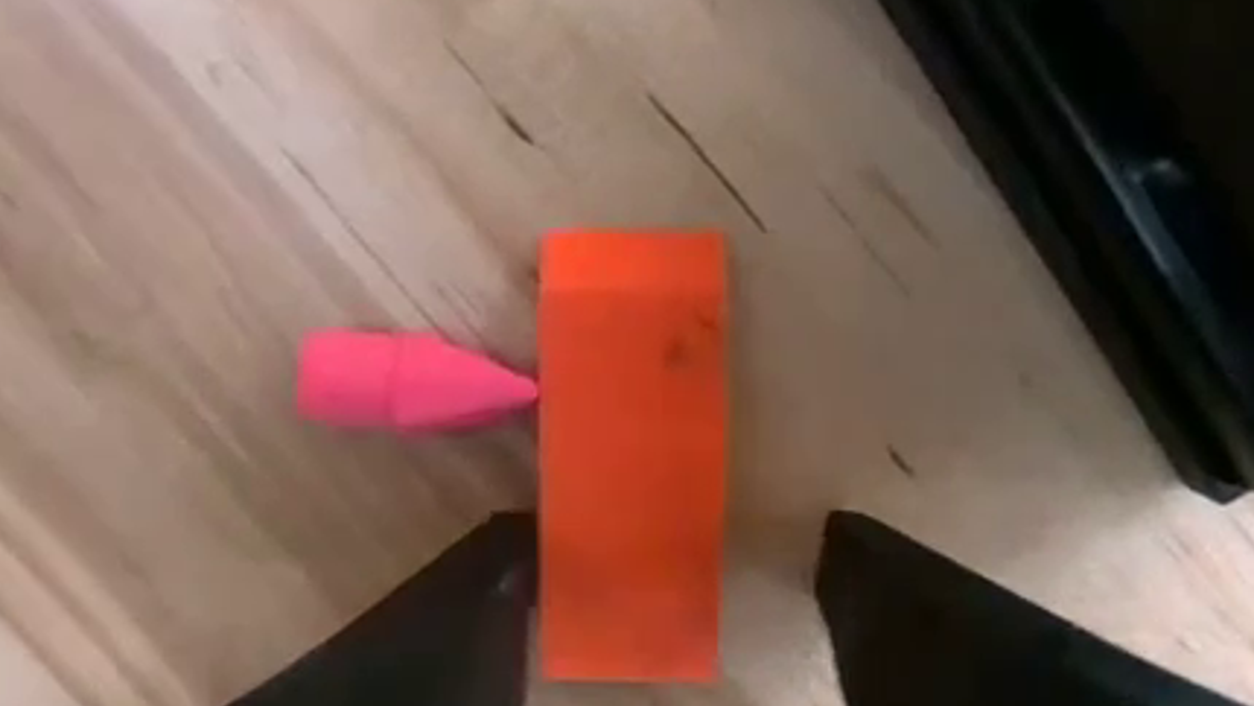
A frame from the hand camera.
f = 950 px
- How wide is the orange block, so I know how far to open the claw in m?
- About 0.020 m across.
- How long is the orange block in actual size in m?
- Best guess, 0.049 m.
